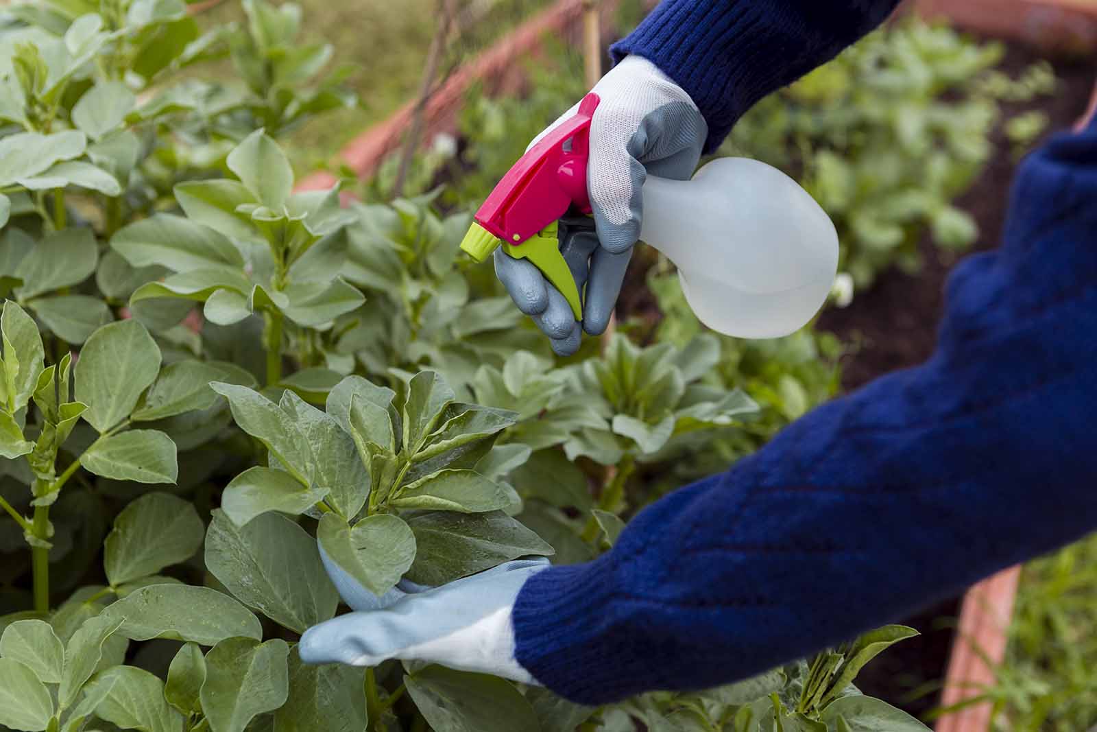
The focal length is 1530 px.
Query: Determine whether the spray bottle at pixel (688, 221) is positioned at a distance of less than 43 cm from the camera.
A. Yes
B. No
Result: B. No
